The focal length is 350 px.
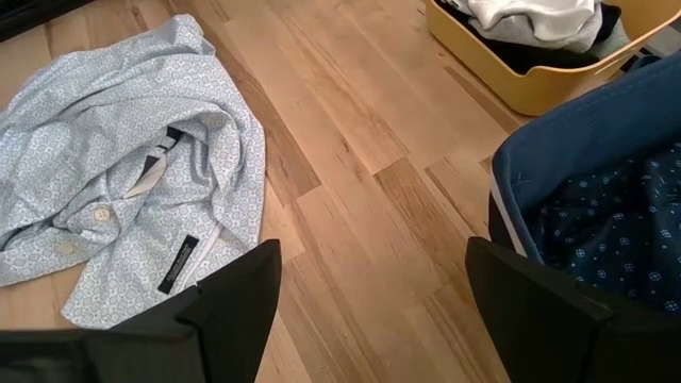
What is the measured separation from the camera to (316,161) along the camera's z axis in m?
0.356

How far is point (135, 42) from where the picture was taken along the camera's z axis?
0.382 m

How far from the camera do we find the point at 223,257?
29.8 centimetres

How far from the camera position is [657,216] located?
191 millimetres

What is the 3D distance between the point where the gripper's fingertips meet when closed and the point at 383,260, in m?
0.203

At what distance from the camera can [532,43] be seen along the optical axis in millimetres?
287

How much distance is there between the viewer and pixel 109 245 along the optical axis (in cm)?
30.6

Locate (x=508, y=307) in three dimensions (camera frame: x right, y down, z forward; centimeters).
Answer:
(3.9, 2.8, 8.3)

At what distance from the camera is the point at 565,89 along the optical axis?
0.945 feet

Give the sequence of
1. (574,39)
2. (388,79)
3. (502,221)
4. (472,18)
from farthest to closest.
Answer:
1. (388,79)
2. (472,18)
3. (574,39)
4. (502,221)

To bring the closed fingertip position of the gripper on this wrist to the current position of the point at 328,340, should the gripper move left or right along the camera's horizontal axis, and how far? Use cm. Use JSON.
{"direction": "left", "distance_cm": 2.7}

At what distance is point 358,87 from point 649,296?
307 mm

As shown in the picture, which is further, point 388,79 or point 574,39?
point 388,79

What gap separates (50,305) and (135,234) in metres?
0.124

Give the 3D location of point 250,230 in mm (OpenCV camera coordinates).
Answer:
(-83, 32, 294)

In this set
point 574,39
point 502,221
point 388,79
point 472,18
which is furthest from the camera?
point 388,79

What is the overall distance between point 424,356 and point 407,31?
0.352 metres

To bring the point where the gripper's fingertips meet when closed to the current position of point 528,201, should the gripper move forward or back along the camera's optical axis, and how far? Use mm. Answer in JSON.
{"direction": "forward", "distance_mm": 135}

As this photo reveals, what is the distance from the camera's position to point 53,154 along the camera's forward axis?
0.346m

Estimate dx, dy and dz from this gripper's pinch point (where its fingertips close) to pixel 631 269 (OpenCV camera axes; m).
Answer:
(0.153, 0.026, 0.088)

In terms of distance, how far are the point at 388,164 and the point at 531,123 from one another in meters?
0.165

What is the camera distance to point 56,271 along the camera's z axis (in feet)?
1.103

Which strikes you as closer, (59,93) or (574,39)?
(574,39)

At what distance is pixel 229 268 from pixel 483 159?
0.302 meters

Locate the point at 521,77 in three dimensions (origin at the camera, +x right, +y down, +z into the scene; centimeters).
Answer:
(15.1, -10.1, 29.7)

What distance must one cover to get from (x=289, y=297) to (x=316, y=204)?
0.089 metres
